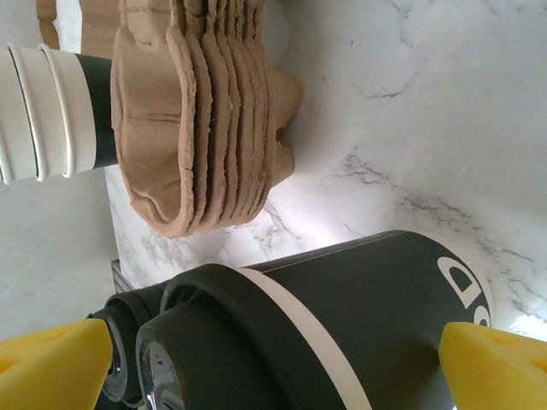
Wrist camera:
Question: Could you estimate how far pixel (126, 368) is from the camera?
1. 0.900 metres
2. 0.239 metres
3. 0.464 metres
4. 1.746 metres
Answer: 2.

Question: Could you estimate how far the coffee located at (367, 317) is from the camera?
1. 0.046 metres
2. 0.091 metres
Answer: 2.

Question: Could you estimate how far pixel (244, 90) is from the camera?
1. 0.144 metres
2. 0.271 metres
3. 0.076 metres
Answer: 1.

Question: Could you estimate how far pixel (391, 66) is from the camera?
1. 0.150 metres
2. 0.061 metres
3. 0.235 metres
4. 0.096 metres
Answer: 1.

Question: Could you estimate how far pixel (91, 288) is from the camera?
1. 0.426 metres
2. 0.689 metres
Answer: 2.

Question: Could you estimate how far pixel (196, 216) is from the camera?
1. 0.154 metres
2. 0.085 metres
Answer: 1.

